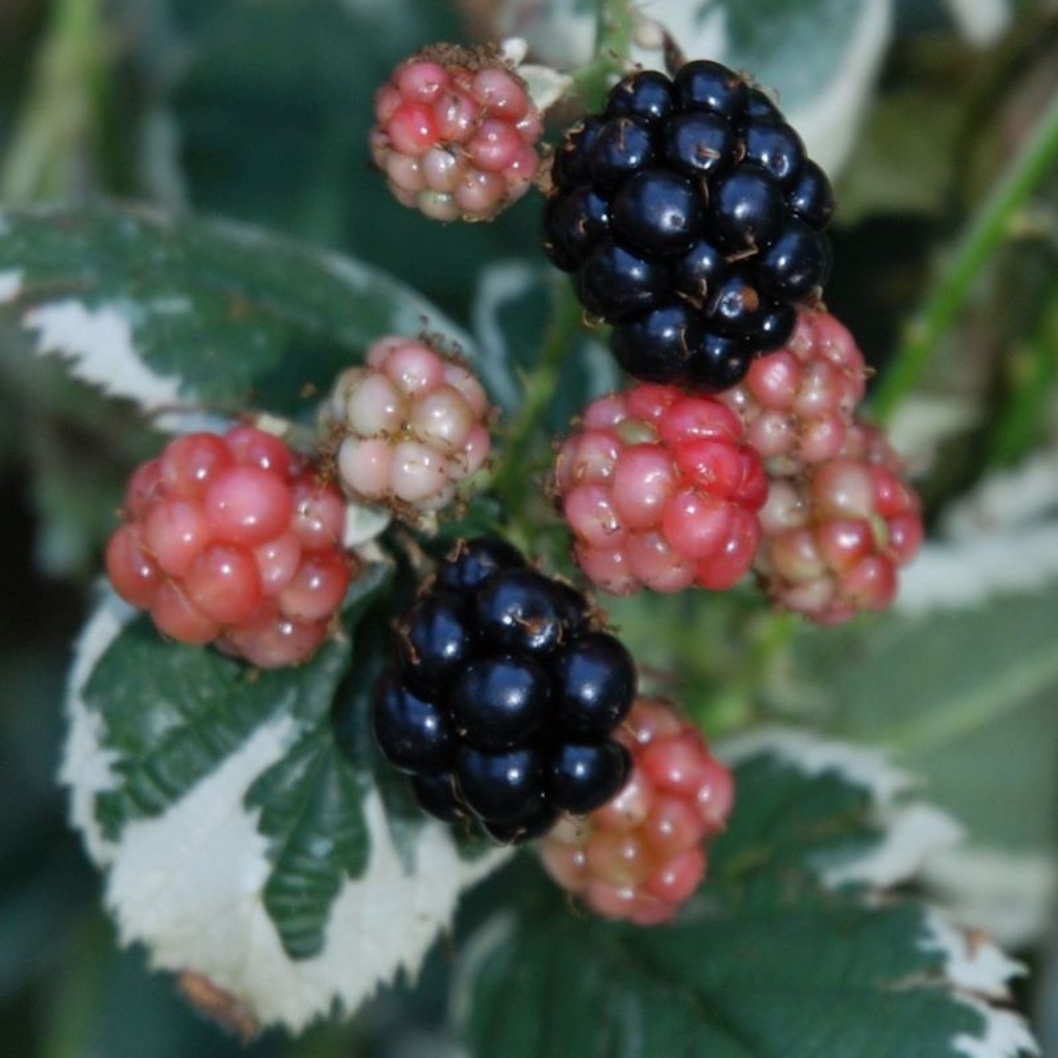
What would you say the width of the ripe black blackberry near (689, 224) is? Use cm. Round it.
2 cm
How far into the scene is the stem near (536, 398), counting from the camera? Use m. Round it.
0.16 m
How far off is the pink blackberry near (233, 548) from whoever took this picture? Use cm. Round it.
15 cm
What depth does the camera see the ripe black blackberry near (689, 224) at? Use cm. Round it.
14 cm
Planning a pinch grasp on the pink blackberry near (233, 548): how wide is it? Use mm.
16 mm
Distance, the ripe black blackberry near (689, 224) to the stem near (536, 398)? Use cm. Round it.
2 cm
